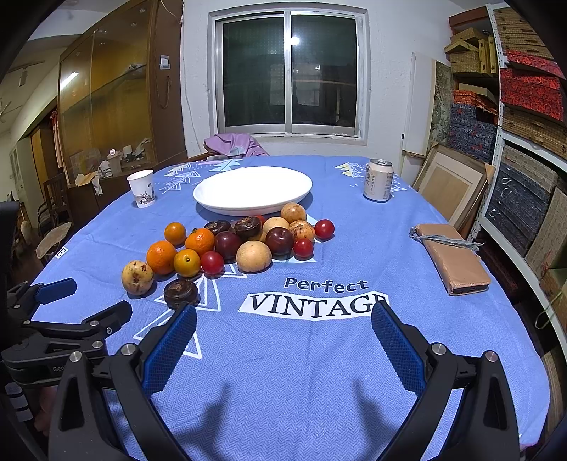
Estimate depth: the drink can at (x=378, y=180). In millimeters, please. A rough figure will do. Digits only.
435
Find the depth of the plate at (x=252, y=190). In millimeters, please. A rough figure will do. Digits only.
503
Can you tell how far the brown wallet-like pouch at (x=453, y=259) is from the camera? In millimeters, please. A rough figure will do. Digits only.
259
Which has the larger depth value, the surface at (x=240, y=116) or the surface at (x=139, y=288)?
surface at (x=240, y=116)
